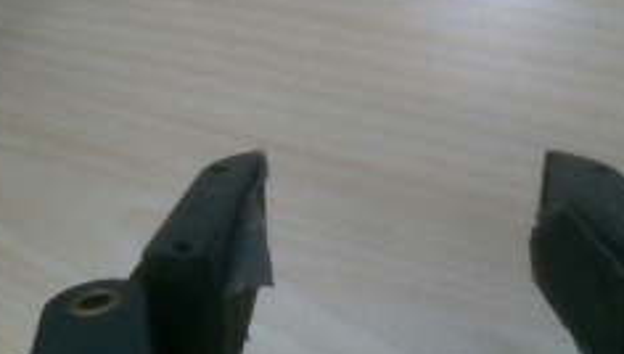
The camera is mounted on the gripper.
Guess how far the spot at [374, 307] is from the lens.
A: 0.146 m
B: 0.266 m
A: 0.146 m
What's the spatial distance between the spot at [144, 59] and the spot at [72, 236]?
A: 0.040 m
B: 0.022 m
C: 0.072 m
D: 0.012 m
C: 0.072 m
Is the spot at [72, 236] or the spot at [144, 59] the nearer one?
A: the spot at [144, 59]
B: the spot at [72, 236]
B: the spot at [72, 236]
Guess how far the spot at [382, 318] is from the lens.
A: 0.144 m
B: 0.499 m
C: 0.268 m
A: 0.144 m
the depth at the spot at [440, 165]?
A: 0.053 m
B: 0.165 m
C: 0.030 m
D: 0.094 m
B: 0.165 m
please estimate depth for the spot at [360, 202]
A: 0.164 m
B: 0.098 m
A: 0.164 m
